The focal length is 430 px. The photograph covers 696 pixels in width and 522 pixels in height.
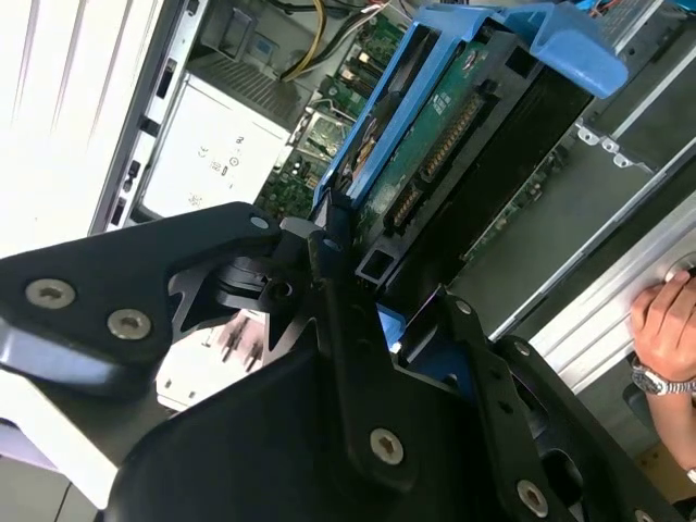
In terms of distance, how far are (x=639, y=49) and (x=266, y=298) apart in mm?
465

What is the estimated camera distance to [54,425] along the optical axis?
6.4cm

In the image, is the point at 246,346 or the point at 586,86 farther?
the point at 246,346

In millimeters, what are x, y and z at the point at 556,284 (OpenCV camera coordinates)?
(169, 21, 345)

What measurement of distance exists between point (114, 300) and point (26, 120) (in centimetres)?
52.4

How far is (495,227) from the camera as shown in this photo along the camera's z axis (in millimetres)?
491

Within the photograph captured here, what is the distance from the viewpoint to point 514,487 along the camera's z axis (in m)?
0.07

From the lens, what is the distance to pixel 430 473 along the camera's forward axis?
71 mm

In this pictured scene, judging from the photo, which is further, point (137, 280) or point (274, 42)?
point (274, 42)

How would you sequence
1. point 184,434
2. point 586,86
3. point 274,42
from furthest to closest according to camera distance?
point 274,42, point 586,86, point 184,434

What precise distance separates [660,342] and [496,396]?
568mm

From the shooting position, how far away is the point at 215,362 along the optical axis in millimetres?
644

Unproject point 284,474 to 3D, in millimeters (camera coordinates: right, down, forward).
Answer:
(-9, 32, 63)

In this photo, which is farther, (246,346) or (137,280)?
(246,346)

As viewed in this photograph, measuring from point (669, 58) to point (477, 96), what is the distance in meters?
0.39

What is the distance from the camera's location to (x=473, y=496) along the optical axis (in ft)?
0.24

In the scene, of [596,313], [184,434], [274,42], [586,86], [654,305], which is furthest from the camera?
[596,313]

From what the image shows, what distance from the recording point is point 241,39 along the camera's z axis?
0.28m

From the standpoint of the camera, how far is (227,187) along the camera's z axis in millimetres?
326

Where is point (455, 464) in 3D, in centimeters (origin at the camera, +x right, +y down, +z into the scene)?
(1.9, 3.7, 7.6)

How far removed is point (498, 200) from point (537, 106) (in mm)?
26

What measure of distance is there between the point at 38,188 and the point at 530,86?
1.887 ft

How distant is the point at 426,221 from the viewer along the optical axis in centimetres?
12.8
